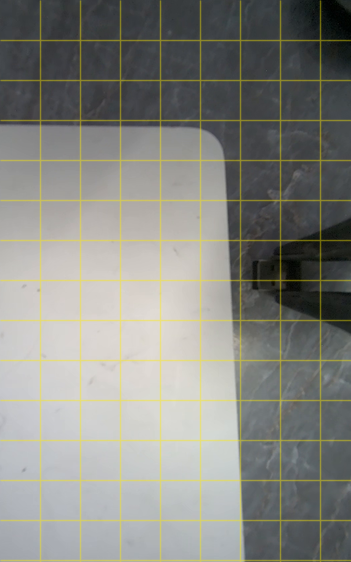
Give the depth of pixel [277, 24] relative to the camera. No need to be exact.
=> I'd estimate 4 inches.
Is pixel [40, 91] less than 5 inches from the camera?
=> yes
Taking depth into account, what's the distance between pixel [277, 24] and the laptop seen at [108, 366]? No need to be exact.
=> Around 6 inches, point to point.
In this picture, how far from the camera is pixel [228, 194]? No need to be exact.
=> It's about 4 inches away.
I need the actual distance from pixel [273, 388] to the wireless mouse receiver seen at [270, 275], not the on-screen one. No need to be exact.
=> It's about 2 inches.
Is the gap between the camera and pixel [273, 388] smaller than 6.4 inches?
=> yes
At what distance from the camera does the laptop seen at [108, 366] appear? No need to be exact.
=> I'd estimate 3 inches.
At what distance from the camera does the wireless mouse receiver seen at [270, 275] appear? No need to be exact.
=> 4 inches from the camera.
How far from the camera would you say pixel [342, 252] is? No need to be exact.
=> The depth is 3 inches.
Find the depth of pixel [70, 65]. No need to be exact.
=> 3 inches from the camera.
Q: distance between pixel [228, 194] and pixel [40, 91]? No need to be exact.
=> Close to 3 inches.
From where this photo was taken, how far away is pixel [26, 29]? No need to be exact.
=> Around 3 inches.
